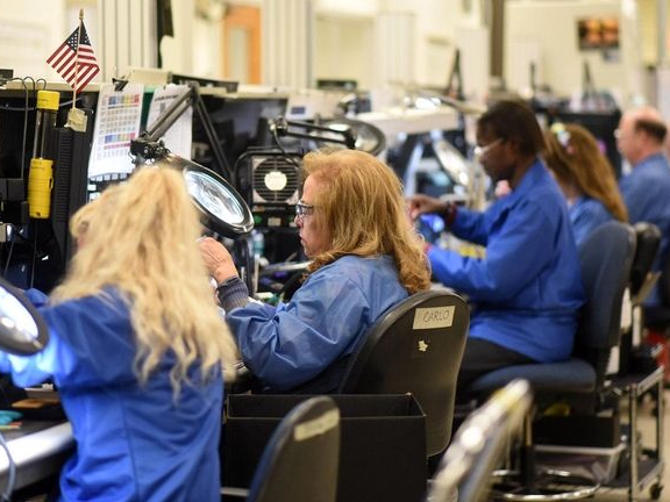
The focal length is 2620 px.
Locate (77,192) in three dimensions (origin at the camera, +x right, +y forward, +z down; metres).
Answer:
(-0.58, 5.88, -0.13)

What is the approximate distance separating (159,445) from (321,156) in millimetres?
1674

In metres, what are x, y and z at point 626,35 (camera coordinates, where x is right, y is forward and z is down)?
(1.98, 17.82, -1.46)

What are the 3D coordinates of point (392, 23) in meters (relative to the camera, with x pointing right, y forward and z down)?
(0.28, 12.78, -1.11)

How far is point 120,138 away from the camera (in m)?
6.19

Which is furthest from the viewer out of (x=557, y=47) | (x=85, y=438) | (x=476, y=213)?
(x=557, y=47)

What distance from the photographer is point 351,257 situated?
5.69 metres

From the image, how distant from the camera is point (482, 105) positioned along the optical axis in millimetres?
12232

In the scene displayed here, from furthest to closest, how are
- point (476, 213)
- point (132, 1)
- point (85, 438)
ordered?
point (476, 213) → point (132, 1) → point (85, 438)

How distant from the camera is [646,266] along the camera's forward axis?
378 inches

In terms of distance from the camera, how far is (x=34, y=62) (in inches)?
562

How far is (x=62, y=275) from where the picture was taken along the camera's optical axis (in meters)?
5.93

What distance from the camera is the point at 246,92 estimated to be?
797cm

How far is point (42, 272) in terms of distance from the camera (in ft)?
19.5

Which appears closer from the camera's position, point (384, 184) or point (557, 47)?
point (384, 184)

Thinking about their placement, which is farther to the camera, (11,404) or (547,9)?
(547,9)

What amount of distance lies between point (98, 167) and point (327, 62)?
15.1 m

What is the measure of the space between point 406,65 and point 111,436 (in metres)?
8.46

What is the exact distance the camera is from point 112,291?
426 centimetres

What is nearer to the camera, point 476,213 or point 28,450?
point 28,450

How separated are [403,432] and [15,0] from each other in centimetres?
918

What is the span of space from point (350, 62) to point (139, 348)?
16.8m

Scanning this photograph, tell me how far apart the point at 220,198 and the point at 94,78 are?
93cm
